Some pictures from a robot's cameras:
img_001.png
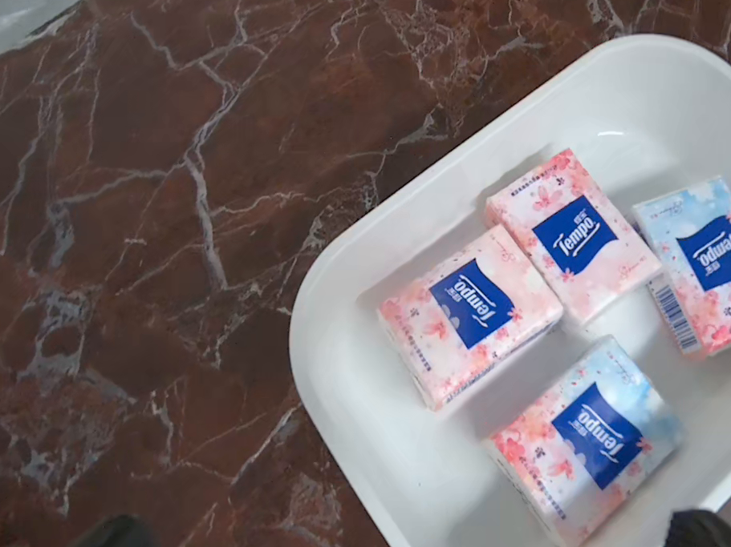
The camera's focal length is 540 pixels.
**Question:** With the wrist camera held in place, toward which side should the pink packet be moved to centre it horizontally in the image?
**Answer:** Left

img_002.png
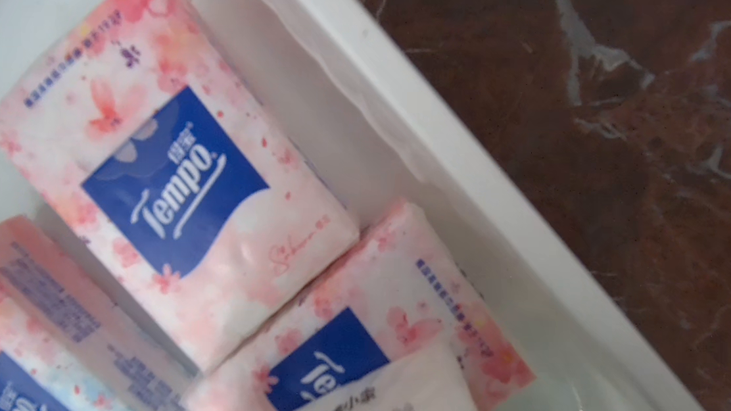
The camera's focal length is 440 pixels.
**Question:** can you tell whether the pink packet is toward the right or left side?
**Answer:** Left

